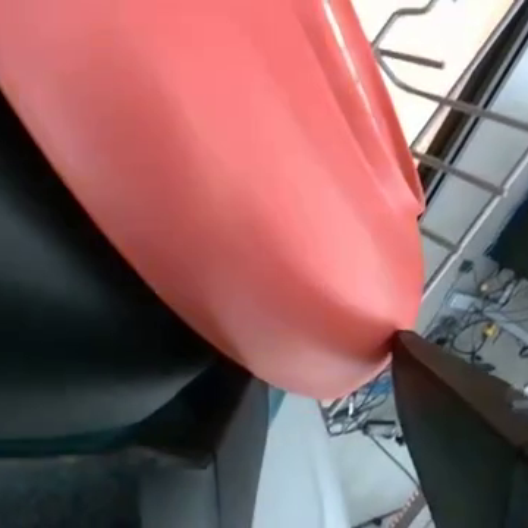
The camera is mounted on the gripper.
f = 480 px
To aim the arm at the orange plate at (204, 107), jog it 21 millimetres left and 53 millimetres up.
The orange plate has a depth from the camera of 66 millimetres.
